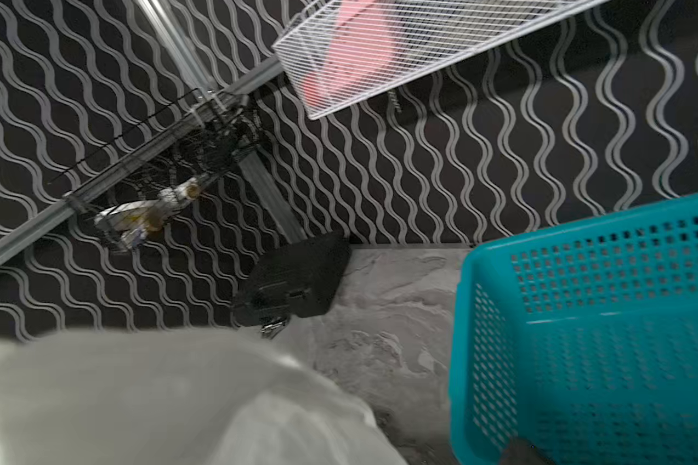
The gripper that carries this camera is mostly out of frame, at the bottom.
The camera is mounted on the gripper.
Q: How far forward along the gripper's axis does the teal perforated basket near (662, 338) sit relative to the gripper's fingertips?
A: Approximately 238 mm.
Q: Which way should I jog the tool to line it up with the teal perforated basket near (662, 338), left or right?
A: Right.
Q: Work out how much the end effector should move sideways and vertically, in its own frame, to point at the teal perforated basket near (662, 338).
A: 337 mm right; 150 mm down.
